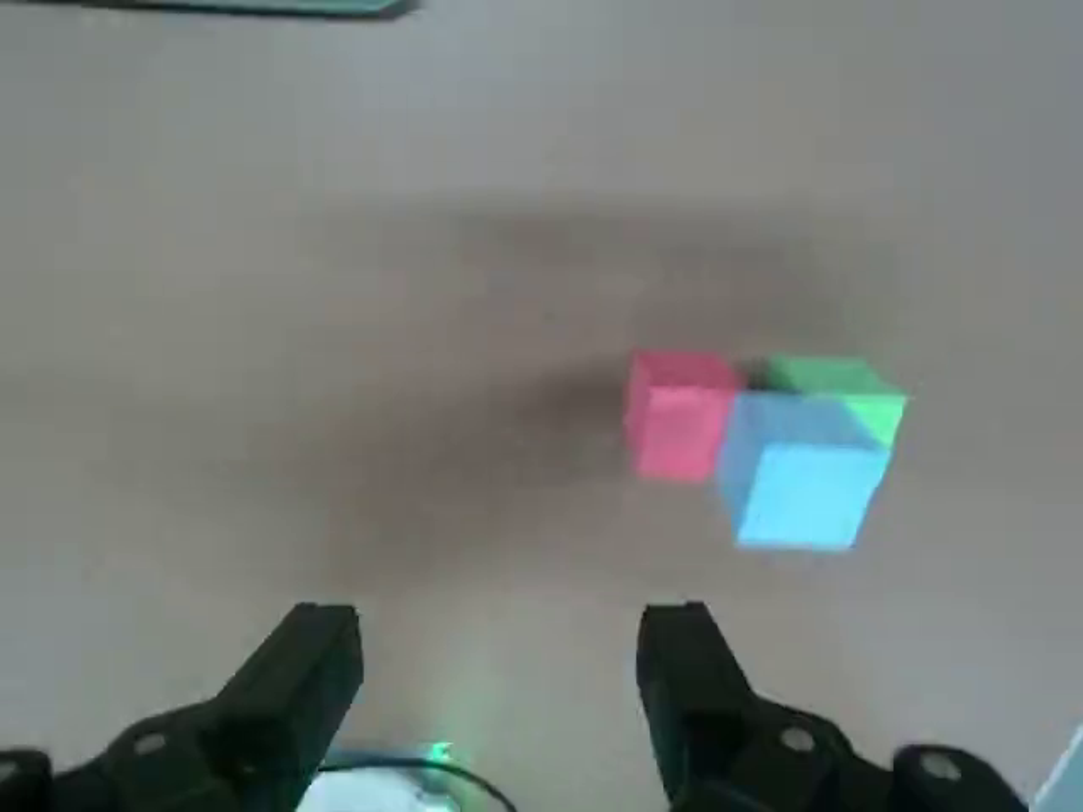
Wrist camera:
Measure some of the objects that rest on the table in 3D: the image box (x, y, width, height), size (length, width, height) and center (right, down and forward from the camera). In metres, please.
- blue cube: [717, 391, 173, 160]; [0.066, 0.065, 0.119]; [0.133, 0.020, 0.380] m
- red cube: [624, 350, 121, 132]; [0.064, 0.061, 0.060]; [0.085, 0.004, 0.404] m

